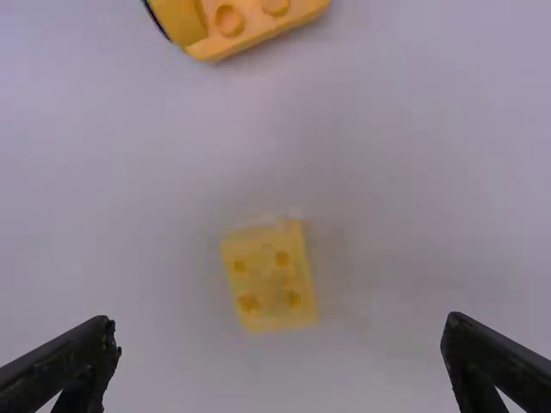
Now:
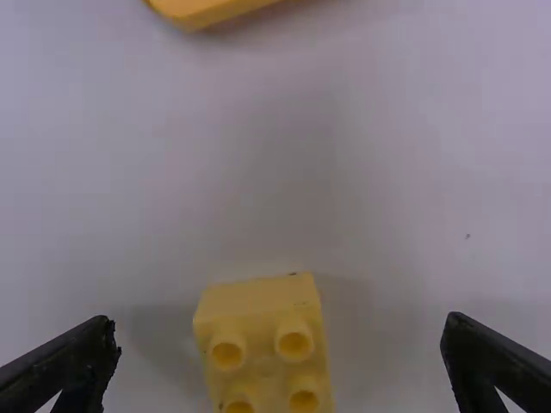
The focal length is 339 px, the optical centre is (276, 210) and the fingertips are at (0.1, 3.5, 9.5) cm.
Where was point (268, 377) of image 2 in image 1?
[267, 287]
